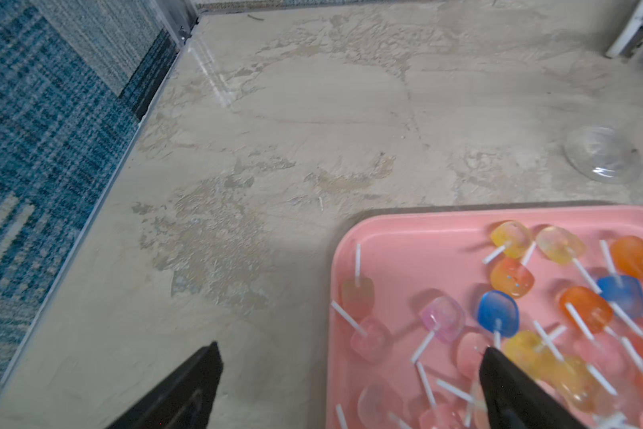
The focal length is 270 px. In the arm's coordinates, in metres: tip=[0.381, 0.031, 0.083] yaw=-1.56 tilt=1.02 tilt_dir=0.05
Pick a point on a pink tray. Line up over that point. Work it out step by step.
Pink tray: pixel (414, 243)
Where the gripper would land: (358, 369)
Gap right in the picture: about 0.038 m
Gap up in the picture: about 0.067 m
Picture right, in the arm's axes = (cos(yaw), sin(yaw)) = (cos(-1.56), sin(-1.56)) = (0.011, -1.000)
Picture up, in the arm's axes = (-sin(yaw), cos(yaw)) = (1.000, 0.011)
Move = gap right * picture right + gap up * picture up = 0.038 * (0.011, -1.000) + 0.067 * (1.000, 0.011) = (0.067, -0.037) m
Goal = tip + move = (0.381, 0.031) + (0.067, -0.037) = (0.448, -0.006) m
Distance to move = sqrt(0.067^2 + (-0.037)^2) = 0.077 m
Lined up to begin with (within 0.02 m)? 0.077 >= 0.02, so no
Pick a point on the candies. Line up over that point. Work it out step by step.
Candies: pixel (580, 309)
Where the gripper would land: (358, 369)
Gap right in the picture: about 0.121 m
Gap up in the picture: about 0.025 m
Picture right, in the arm's axes = (cos(yaw), sin(yaw)) = (cos(-1.56), sin(-1.56)) = (0.011, -1.000)
Picture up, in the arm's axes = (-sin(yaw), cos(yaw)) = (1.000, 0.011)
Move = gap right * picture right + gap up * picture up = 0.121 * (0.011, -1.000) + 0.025 * (1.000, 0.011) = (0.026, -0.121) m
Goal = tip + move = (0.381, 0.031) + (0.026, -0.121) = (0.407, -0.090) m
Distance to move = sqrt(0.026^2 + (-0.121)^2) = 0.124 m
Lined up to begin with (within 0.02 m)? 0.124 >= 0.02, so no
